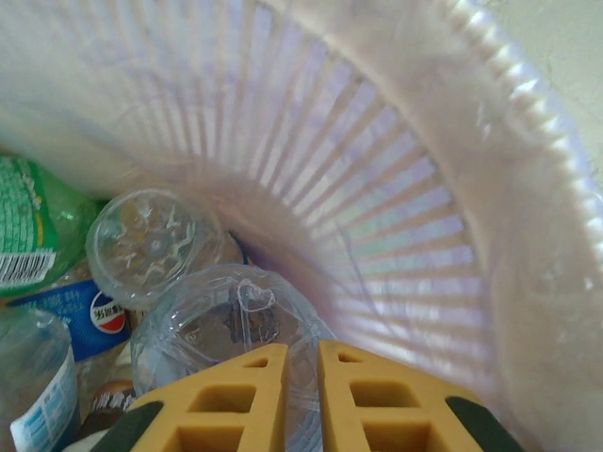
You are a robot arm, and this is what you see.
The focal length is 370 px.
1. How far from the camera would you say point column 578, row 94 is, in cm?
44.5 cm
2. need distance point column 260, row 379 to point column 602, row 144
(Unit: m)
0.539 m
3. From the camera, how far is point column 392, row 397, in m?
0.072 m
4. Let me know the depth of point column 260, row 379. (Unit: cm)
7.1 cm
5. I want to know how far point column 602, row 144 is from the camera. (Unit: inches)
17.3 in
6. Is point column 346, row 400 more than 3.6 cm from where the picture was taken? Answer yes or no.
yes
